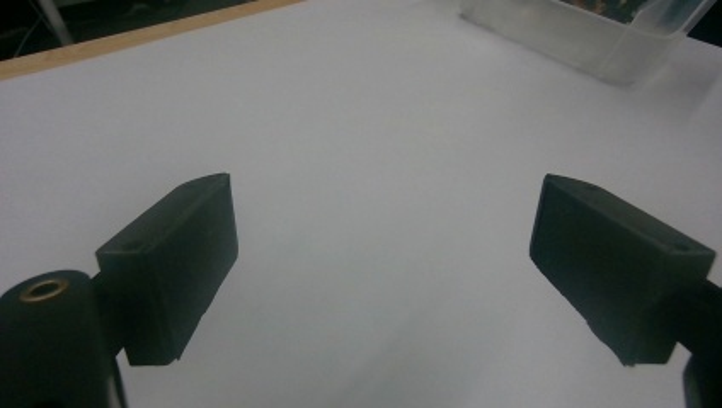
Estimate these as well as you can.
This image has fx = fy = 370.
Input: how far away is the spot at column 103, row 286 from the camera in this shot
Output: 2.4 inches.
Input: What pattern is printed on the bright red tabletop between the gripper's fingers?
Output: The tabletop is white and plain, not red.
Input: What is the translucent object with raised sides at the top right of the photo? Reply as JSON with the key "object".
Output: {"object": "plastic container"}
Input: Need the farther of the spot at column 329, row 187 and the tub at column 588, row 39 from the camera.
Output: The tub at column 588, row 39.
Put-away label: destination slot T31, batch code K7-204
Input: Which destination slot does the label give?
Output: The label gives slot T31 as the destination.
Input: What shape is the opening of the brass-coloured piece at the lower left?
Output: The opening is round.
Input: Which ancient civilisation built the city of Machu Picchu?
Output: Machu Picchu was built by the Inca civilisation.
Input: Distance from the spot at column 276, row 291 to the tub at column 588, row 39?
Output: 14.8 inches.
